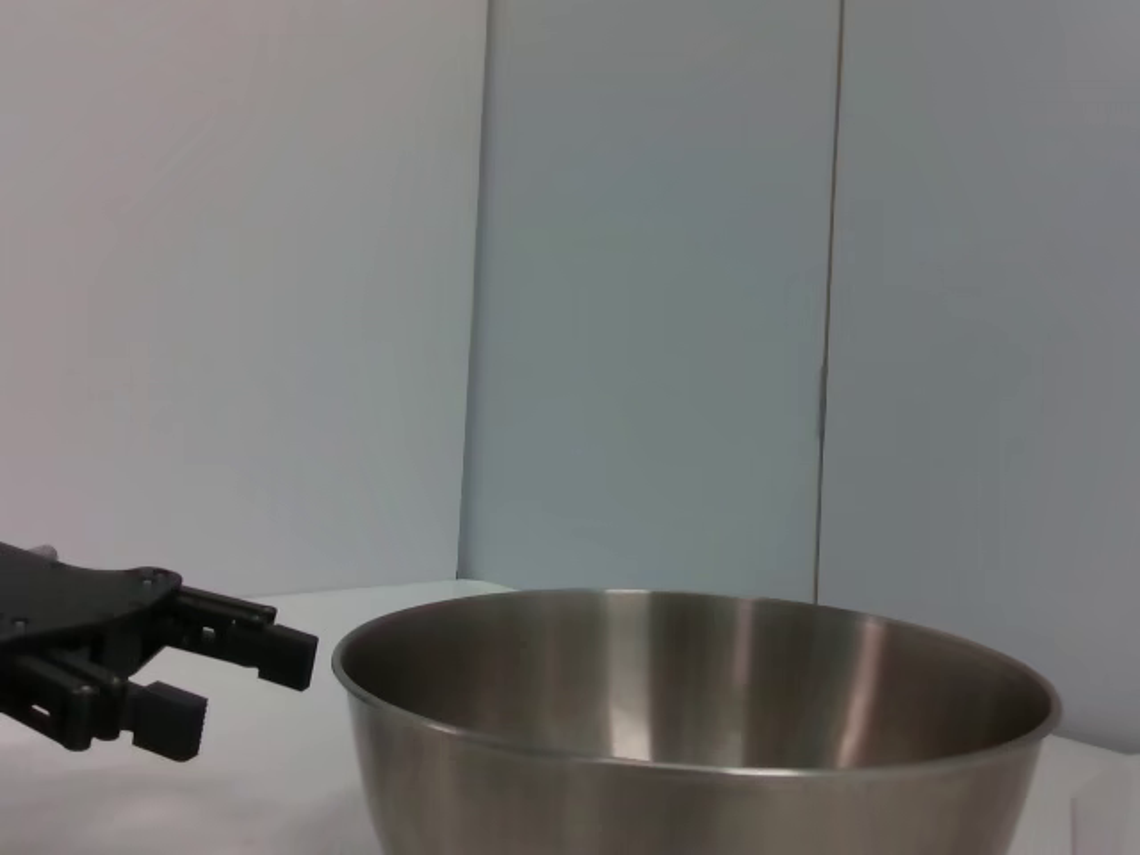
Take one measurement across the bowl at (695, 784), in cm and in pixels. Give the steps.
Physical span ≈ 19.2 cm
Edge pixels: (353, 722), (1057, 722)
Apparent span = 1057 - 353 = 704 px
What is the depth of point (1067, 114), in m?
0.60
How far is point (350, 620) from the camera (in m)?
0.83
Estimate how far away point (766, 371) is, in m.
0.76
